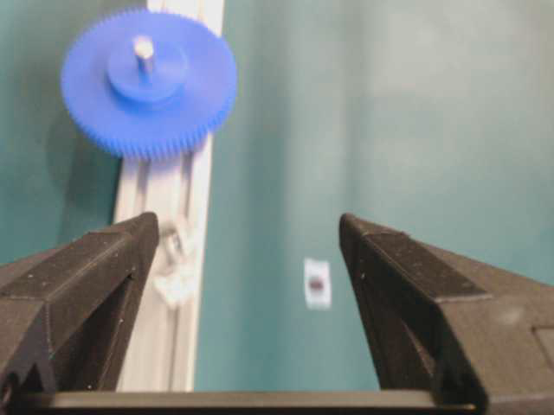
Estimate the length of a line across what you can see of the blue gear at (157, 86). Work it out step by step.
Real size: about 11.9 cm
Endpoints: (61, 71), (234, 99)
Size in pixels = sqrt((234 - 61)^2 + (99 - 71)^2) = 175 px
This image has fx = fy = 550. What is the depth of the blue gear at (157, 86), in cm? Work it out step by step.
Distance from the camera = focal length * real size / size in pixels = 550 * 11.9 / 175 = 37.4 cm
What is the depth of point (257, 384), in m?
0.35
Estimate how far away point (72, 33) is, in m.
0.47
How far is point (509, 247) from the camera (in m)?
0.41
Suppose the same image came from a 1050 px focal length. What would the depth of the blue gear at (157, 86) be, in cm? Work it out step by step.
Distance from the camera = focal length * real size / size in pixels = 1050 * 11.9 / 175 = 71.4 cm
